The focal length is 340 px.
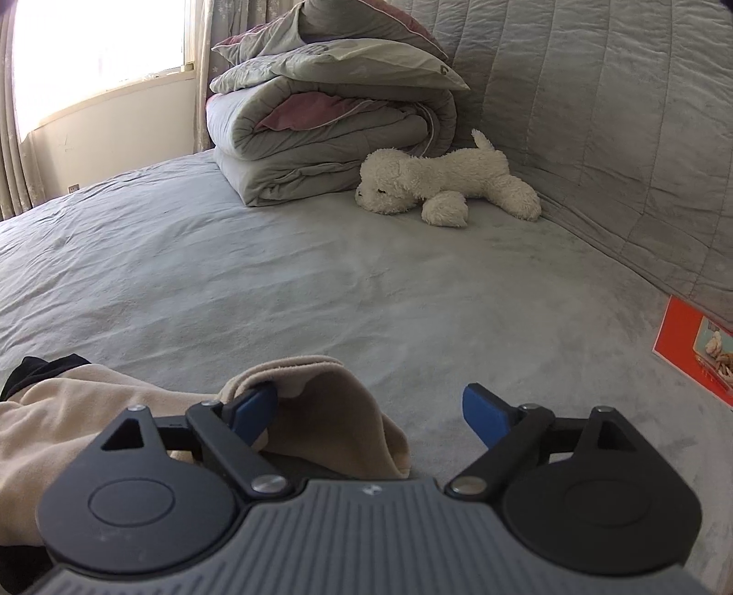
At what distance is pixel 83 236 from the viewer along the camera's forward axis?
549mm

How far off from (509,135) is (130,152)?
2345 millimetres

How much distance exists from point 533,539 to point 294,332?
1.007 feet

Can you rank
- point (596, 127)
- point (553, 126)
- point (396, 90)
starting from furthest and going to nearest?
point (396, 90), point (553, 126), point (596, 127)

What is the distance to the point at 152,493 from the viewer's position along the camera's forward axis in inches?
1.87

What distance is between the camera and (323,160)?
0.643 meters

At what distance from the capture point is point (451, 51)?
0.730 meters

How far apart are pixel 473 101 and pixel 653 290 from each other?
0.600 metres

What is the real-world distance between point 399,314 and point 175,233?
1.400ft

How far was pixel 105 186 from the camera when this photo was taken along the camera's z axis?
0.919 meters

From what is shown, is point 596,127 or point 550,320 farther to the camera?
point 596,127

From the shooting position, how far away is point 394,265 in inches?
16.86

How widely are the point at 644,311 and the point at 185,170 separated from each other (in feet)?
4.100

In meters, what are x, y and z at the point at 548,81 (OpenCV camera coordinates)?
(0.374, -0.467, 0.527)

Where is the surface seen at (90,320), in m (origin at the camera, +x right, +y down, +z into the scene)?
(-0.354, 0.020, 0.325)

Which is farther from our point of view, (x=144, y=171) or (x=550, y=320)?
(x=144, y=171)

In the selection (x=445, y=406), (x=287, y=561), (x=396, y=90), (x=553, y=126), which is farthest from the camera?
(x=396, y=90)

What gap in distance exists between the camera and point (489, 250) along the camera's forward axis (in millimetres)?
468

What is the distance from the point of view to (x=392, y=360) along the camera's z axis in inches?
11.93

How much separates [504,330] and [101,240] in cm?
72.3

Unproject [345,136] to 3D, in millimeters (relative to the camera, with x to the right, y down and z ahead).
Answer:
(-50, -345, 640)

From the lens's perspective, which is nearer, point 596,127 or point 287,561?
point 287,561

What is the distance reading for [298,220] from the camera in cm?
54.5
